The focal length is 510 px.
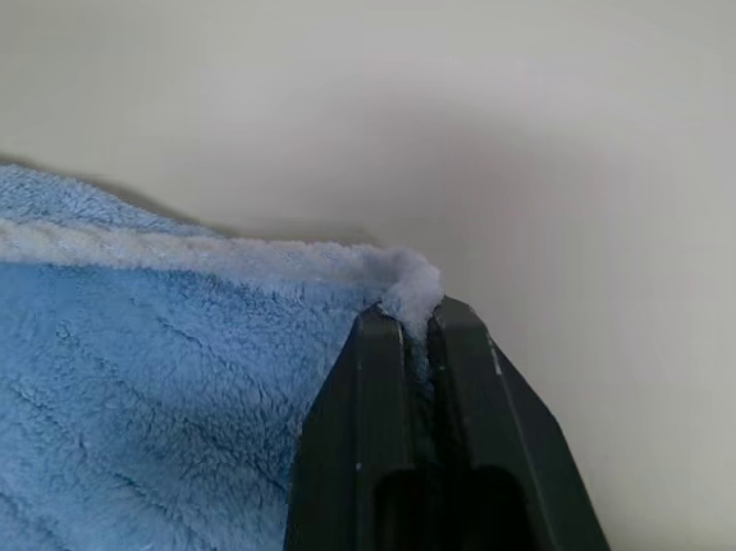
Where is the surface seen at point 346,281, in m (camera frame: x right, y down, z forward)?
(-0.004, 0.001, 0.097)

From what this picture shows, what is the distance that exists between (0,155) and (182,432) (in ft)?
0.240

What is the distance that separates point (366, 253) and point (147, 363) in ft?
0.158

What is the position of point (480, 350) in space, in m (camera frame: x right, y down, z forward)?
(0.016, 0.011, 0.072)

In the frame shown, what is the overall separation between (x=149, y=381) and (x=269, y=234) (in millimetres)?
37

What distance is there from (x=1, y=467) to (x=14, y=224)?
1.92 inches

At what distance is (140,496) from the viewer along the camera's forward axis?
0.091 metres

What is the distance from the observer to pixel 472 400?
2.57 inches

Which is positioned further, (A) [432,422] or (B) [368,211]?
(B) [368,211]

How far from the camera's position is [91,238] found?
101 mm

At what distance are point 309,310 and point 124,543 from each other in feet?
0.175

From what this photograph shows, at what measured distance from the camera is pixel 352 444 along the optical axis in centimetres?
6.2

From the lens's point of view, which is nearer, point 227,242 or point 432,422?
point 432,422

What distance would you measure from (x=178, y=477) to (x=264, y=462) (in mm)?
16

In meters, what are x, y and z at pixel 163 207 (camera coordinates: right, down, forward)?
(-0.041, -0.014, 0.101)

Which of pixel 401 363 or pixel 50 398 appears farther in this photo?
pixel 50 398

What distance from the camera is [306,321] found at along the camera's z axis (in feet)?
0.319

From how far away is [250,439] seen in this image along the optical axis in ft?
0.299

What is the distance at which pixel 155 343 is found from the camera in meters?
0.098

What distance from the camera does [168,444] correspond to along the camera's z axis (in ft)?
0.305

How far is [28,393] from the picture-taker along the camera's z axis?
99mm
